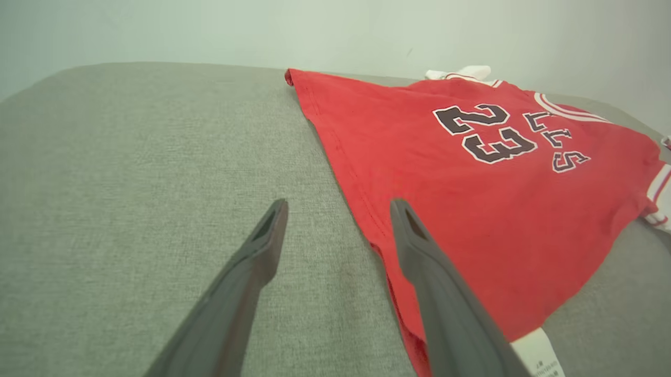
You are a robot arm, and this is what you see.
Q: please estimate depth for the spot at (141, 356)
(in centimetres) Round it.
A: 12
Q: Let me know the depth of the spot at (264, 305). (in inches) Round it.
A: 6
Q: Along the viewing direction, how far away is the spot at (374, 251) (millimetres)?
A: 175
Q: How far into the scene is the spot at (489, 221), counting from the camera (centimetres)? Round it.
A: 20
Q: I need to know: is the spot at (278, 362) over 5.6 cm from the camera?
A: Yes.
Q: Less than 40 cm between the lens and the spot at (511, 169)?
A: Yes.
